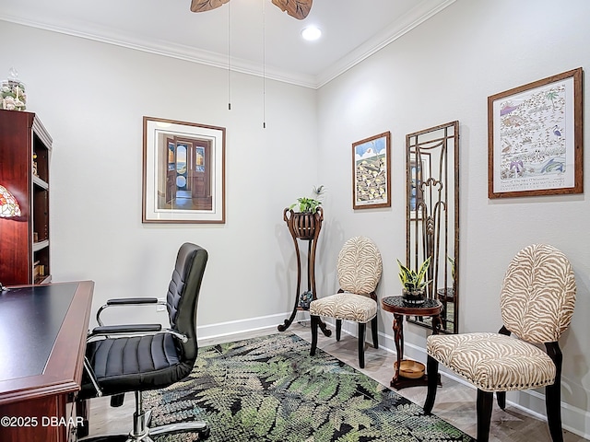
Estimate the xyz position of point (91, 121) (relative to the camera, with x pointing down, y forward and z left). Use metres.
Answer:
(-0.91, 3.14, 1.85)

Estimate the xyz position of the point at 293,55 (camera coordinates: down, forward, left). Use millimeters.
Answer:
(-1765, 3686, 15)

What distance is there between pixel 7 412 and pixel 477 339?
213 centimetres

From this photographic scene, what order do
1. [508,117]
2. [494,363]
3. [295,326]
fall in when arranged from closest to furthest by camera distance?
[494,363] < [508,117] < [295,326]

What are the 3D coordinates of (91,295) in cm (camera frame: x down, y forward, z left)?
(45, 208, 123)

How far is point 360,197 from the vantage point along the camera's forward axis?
362cm

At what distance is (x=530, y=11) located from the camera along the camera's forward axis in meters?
2.16

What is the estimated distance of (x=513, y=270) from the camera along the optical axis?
2.13 meters

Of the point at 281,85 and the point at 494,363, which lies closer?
the point at 494,363

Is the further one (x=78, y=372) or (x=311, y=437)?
(x=311, y=437)

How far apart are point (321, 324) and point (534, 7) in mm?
3035

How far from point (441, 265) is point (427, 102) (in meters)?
1.35

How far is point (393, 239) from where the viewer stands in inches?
127

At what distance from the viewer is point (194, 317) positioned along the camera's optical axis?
69.2 inches

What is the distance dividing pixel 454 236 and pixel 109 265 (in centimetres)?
301

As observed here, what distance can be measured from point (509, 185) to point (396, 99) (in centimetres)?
135

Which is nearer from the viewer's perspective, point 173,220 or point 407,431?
point 407,431

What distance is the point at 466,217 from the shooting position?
2.57 m

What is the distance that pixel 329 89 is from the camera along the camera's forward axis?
4.12 m

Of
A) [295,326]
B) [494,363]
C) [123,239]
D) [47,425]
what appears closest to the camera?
[47,425]

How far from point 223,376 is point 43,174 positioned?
2.25 meters

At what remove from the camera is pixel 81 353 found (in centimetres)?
116

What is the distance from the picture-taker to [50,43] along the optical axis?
2986mm
